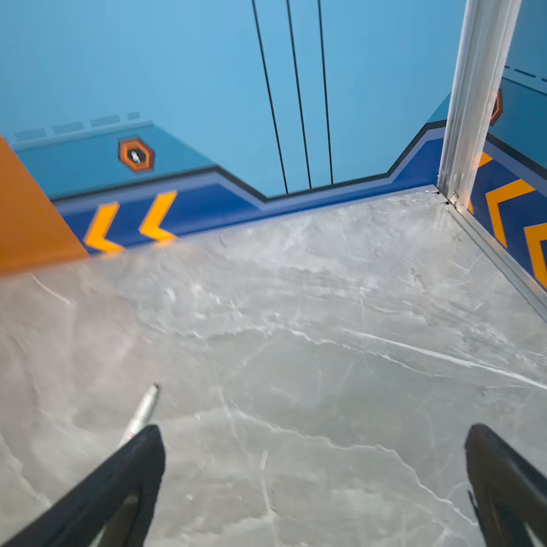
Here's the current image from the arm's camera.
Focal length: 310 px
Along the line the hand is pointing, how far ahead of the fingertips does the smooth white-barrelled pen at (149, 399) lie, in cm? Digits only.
13.7
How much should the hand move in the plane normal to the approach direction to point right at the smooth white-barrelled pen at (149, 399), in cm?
15.3 to the left and 13.9 down
